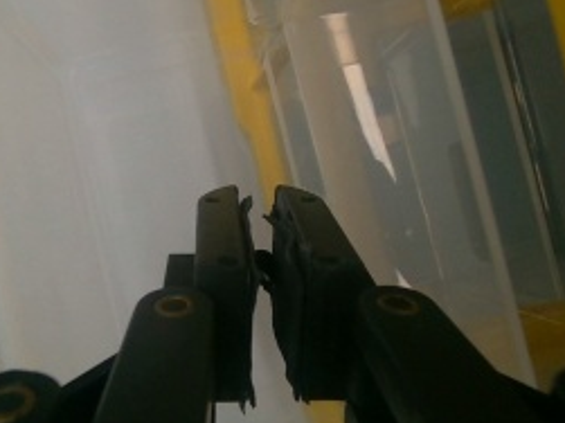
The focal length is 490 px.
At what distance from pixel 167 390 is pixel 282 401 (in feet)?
0.73

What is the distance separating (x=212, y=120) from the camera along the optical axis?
0.845 ft

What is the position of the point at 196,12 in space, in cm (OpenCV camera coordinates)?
(-4.6, -10.7, 25.6)

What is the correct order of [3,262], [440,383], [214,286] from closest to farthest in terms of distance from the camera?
1. [440,383]
2. [214,286]
3. [3,262]

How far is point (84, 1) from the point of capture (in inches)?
9.57

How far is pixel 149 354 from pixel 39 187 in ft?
0.69

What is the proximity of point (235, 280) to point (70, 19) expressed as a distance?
0.22 m

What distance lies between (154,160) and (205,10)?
3.39 inches

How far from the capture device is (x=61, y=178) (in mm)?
240

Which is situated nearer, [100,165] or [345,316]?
[345,316]

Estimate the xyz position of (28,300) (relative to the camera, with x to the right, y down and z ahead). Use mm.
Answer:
(-130, 46, 237)

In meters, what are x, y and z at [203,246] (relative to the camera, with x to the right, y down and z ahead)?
(-0.015, 0.006, 0.089)

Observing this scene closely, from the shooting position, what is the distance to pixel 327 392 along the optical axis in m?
0.09

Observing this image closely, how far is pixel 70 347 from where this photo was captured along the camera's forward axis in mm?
241

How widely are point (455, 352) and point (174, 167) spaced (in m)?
0.21

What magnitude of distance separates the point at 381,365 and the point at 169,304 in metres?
0.03

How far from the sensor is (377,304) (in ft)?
0.25

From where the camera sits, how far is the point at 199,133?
0.840 ft

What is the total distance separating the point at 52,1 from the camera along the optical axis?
239mm

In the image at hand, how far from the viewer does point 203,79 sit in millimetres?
257

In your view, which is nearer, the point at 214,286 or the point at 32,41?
the point at 214,286

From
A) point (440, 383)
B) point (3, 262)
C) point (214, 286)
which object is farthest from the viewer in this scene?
point (3, 262)

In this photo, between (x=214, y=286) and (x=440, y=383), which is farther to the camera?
(x=214, y=286)
